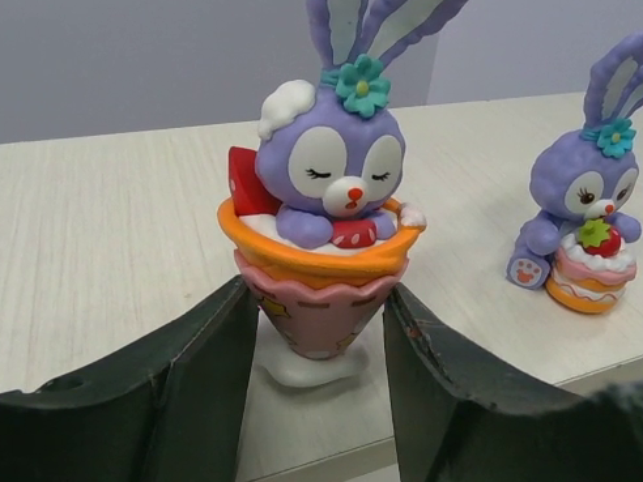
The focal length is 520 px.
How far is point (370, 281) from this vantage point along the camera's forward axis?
12.2 centimetres

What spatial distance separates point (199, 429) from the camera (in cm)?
9.2

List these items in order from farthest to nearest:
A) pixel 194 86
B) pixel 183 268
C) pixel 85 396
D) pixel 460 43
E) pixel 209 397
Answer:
pixel 460 43
pixel 194 86
pixel 183 268
pixel 209 397
pixel 85 396

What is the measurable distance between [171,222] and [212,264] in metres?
0.031

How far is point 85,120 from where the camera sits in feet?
1.520

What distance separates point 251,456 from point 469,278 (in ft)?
0.333

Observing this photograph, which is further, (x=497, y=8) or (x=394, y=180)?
(x=497, y=8)

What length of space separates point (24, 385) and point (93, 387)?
89 mm

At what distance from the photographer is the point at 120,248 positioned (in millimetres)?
189

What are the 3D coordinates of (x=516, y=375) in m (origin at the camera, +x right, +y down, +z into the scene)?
(0.031, 0.021, 0.080)

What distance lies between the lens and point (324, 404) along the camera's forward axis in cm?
14.3

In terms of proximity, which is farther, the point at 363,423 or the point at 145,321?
the point at 145,321

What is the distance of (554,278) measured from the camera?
0.584 feet

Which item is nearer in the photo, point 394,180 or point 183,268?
point 394,180

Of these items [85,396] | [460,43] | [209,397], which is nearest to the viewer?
[85,396]

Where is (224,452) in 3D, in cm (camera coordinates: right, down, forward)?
(-2.1, 4.6, 11.3)

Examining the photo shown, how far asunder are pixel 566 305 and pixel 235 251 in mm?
118

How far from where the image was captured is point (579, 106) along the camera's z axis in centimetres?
33.4

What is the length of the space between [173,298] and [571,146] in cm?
14.0

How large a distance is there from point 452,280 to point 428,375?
0.112 m

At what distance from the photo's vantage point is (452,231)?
0.689ft

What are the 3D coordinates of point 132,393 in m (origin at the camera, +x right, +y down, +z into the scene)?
(-0.024, 0.020, 0.067)

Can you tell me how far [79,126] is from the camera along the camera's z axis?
1.520ft
